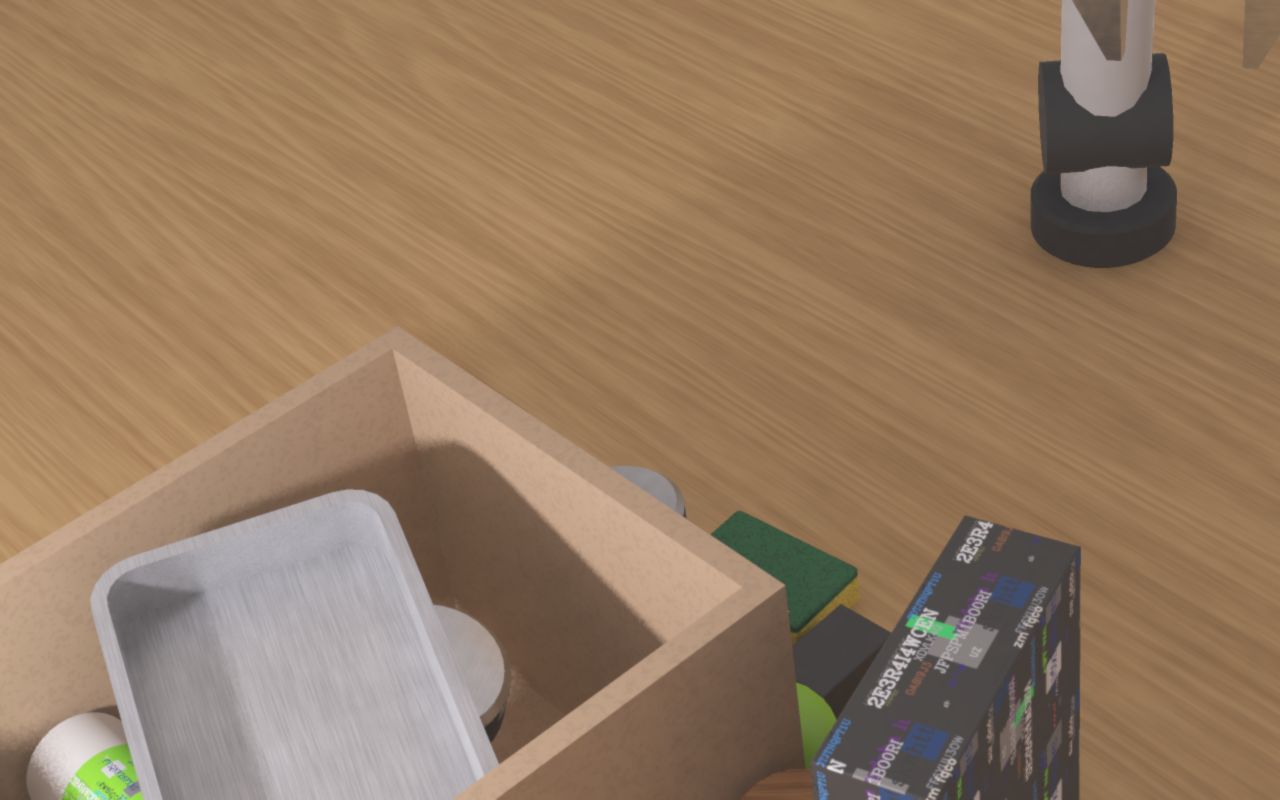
**How far off is point (x=290, y=174) from whoever took this picture? Give it in metres.**
1.7 meters

**From this vantage point, how far off is point (x=239, y=508)? Give it in metres.**
1.2 meters

**Find the depth of point (x=24, y=759). Give it in metres.**
1.1 meters

**By how much does the camera's distance to point (x=863, y=94) exceed its distance to point (x=829, y=485)? Give it in metres.**
0.3 meters

